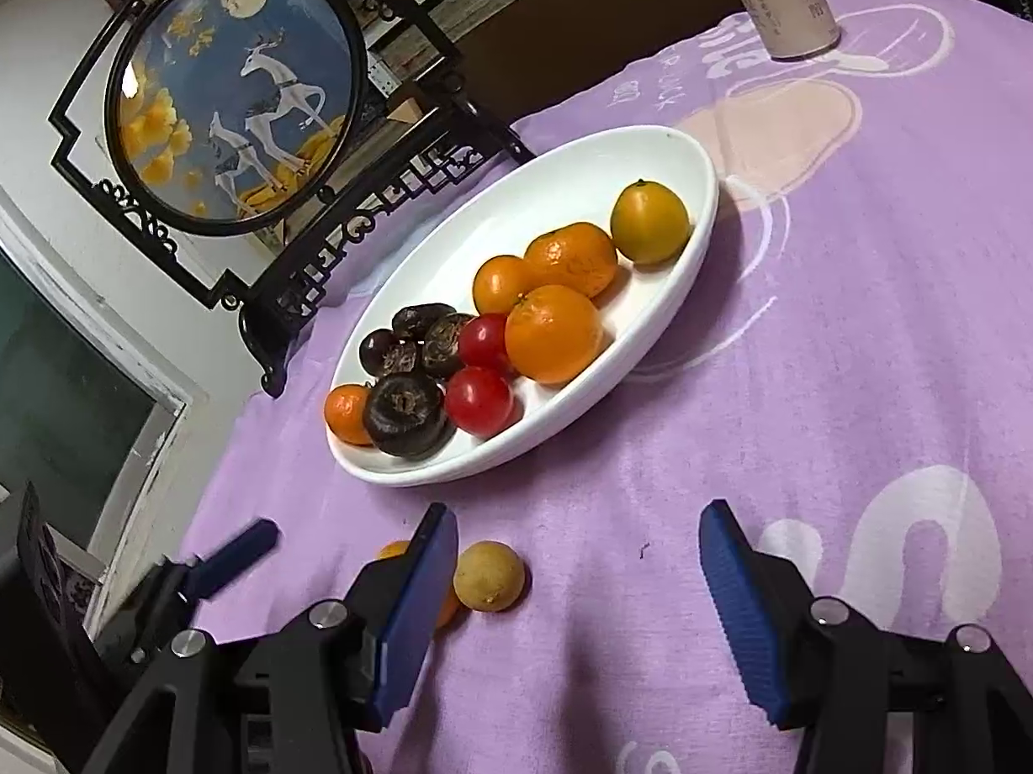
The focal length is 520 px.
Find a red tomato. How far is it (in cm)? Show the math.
Location: (479, 399)
Edge pixels: (473, 434), (484, 368)
Size in pixels = sqrt((484 - 473)^2 + (434 - 368)^2) = 67 px
Physical size ≈ 2.8 cm
Distance = focal length * physical size / size in pixels = 520 * 2.8 / 67 = 21.7 cm
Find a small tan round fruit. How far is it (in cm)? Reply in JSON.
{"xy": [488, 581], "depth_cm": 16.8}
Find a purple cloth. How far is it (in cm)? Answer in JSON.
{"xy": [960, 361], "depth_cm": 12.7}
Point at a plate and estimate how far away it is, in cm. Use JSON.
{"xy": [572, 183], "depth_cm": 33.4}
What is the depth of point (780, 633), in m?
0.073
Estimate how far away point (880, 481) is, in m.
0.126
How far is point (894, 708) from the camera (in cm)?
6.2
